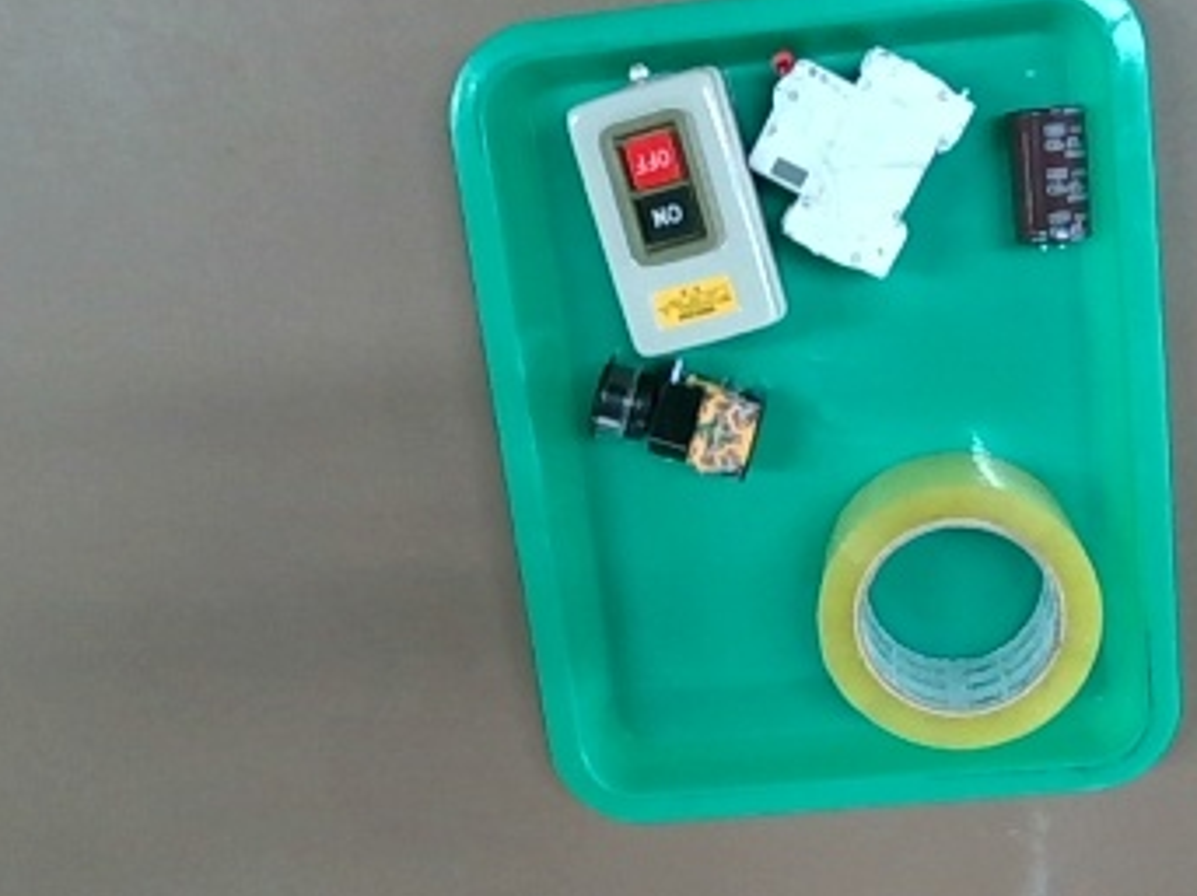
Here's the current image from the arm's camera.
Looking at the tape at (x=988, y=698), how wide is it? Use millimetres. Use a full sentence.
The width of the tape at (x=988, y=698) is 109 millimetres.
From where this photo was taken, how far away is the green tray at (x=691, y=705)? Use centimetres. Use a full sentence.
The camera sees the green tray at (x=691, y=705) at a depth of 59.8 centimetres.
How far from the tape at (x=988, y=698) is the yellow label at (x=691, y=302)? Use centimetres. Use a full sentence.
distance from the yellow label at (x=691, y=302) to the tape at (x=988, y=698) is roughly 19.9 centimetres
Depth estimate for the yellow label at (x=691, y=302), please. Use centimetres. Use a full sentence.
The range from the camera to the yellow label at (x=691, y=302) is 50.7 centimetres.
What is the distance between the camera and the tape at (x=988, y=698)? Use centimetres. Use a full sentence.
The z-distance from the camera to the tape at (x=988, y=698) is 54.8 centimetres.
